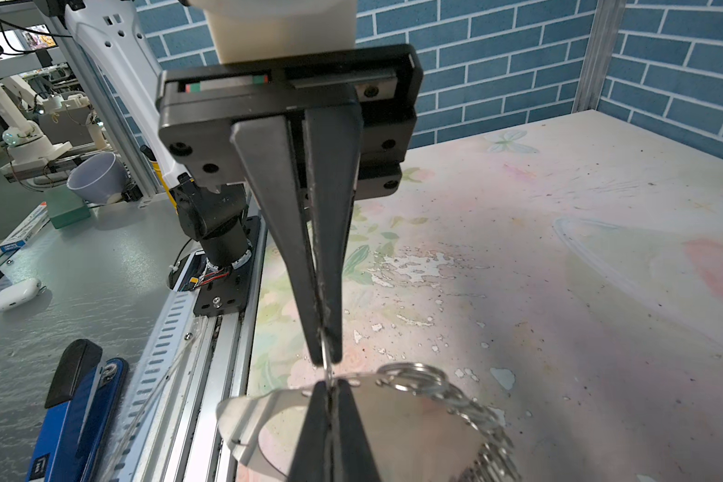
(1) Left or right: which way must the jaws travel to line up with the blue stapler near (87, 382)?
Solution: Left
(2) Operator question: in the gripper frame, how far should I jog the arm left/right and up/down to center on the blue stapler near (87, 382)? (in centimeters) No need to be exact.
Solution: 24 cm to the left / 20 cm down
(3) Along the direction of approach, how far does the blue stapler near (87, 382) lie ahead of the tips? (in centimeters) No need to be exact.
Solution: 15 cm
